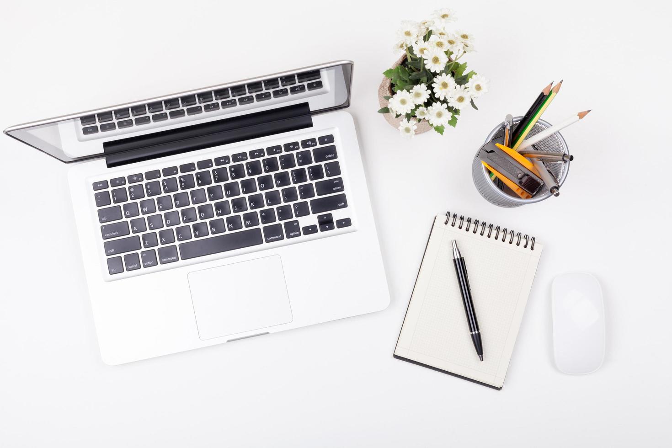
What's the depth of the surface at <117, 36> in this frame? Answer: 64.6 centimeters
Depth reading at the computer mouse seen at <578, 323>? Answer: 62.5 centimeters
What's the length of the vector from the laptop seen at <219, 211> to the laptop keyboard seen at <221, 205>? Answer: 0.7 centimeters
